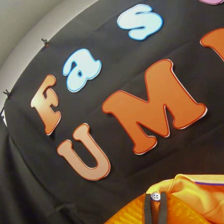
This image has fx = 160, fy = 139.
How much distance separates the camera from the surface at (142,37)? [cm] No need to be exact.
approximately 71 cm

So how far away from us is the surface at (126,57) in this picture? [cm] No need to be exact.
approximately 74 cm

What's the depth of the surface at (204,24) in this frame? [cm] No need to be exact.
approximately 58 cm

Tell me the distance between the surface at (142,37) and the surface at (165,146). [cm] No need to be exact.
approximately 60 cm

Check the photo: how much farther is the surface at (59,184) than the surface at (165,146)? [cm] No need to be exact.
approximately 26 cm

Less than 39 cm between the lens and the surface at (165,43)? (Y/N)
N

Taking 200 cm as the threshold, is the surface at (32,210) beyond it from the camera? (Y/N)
N

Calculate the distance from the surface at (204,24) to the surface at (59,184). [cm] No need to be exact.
approximately 131 cm

